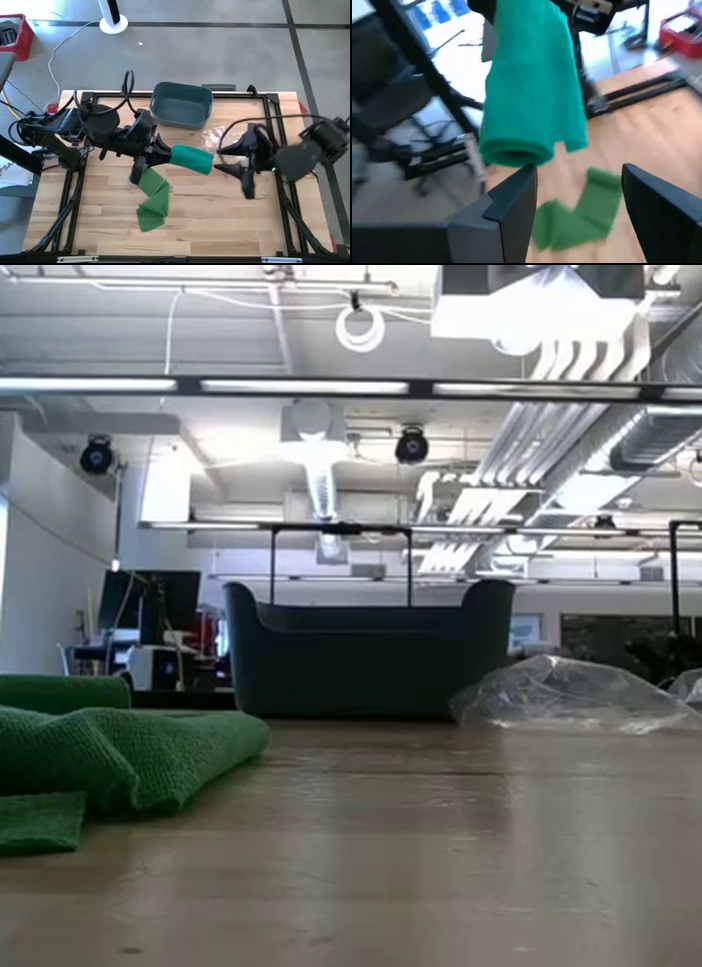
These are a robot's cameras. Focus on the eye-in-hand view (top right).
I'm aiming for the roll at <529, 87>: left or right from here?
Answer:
left
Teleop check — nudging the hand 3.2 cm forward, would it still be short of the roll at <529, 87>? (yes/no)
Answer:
No.
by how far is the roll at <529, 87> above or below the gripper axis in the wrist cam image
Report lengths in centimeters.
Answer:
up: 3.6
